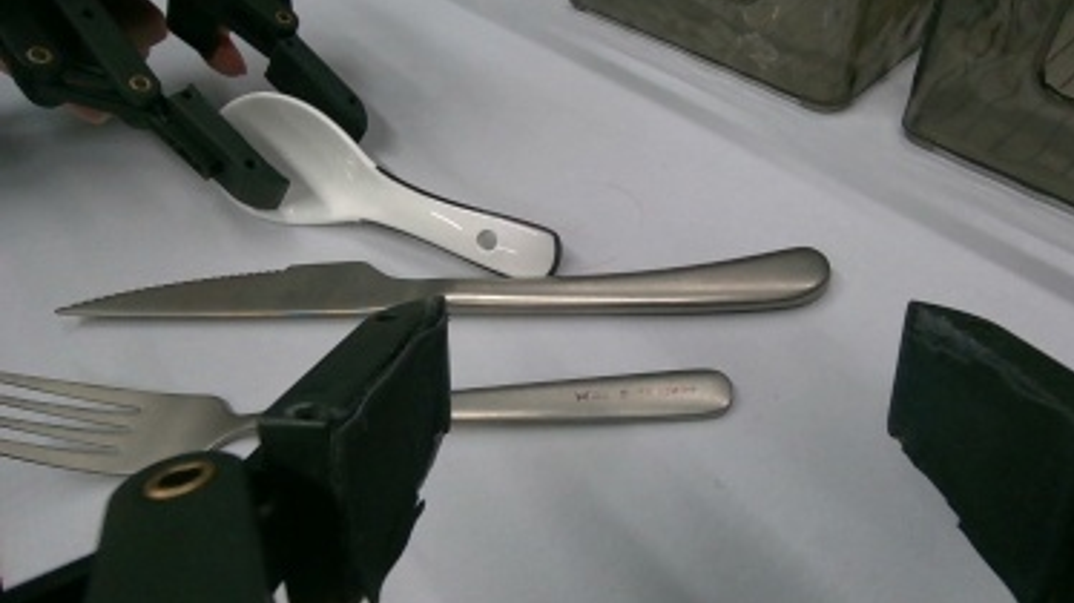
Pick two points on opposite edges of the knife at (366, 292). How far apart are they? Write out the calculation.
True span ≈ 22.8 cm
Edge pixels: (81, 301), (827, 278)
Span in the image = √((827 - 81)² + (301 - 278)²) = 746 px
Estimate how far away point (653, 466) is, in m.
0.14
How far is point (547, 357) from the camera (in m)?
0.17
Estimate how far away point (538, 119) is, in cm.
23.8
